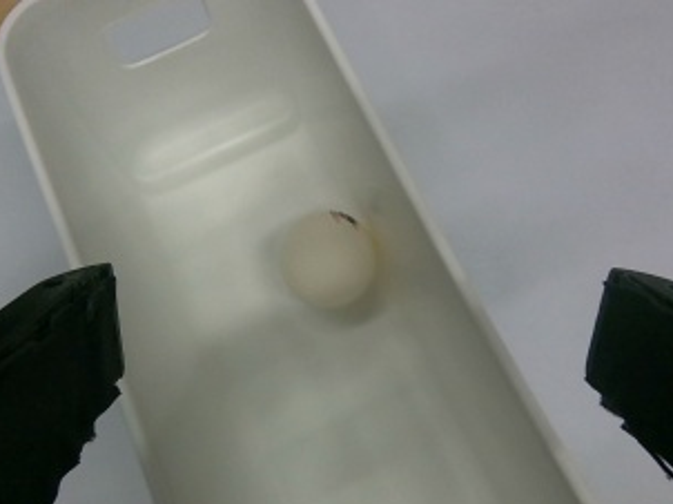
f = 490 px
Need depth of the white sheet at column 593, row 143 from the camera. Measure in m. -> Approximately 0.227 meters
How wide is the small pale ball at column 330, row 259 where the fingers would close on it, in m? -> Approximately 0.045 meters
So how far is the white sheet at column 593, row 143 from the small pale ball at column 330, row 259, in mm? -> Approximately 136 millimeters
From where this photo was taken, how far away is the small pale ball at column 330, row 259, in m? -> Approximately 0.219 meters
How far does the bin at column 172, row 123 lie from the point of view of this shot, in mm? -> Approximately 230 millimeters
